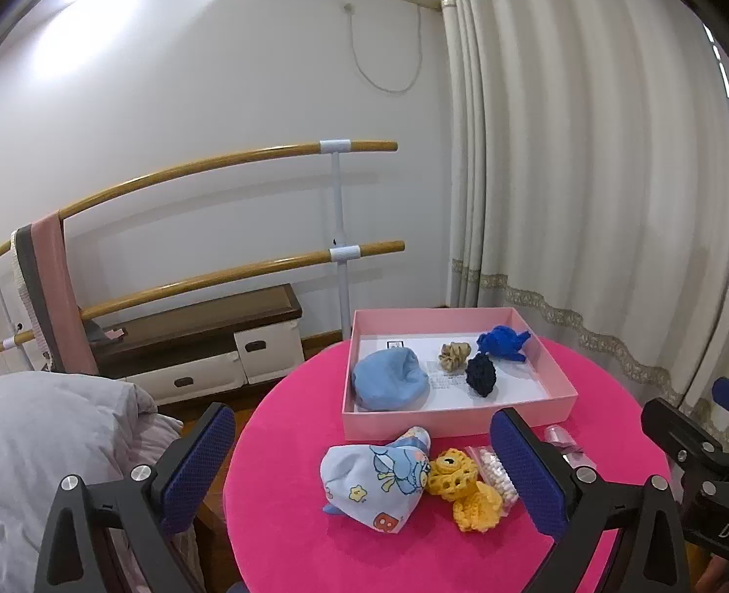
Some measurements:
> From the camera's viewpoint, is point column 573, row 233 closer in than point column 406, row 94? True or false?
true
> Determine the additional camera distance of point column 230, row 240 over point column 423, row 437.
101.4cm
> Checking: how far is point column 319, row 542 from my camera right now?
21.3cm
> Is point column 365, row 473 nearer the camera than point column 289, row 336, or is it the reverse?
point column 365, row 473
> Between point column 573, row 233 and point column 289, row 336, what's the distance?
117.2cm
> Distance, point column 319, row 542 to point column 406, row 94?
164.9cm
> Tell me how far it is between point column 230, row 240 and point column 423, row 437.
126.8cm
